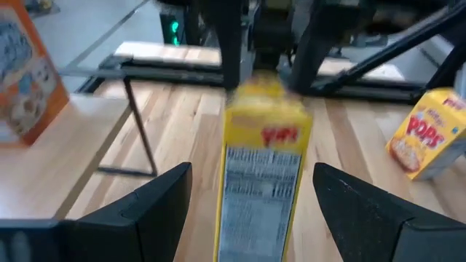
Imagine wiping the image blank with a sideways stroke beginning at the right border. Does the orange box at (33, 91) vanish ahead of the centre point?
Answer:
no
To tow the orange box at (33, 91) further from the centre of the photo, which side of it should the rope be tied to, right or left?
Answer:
left
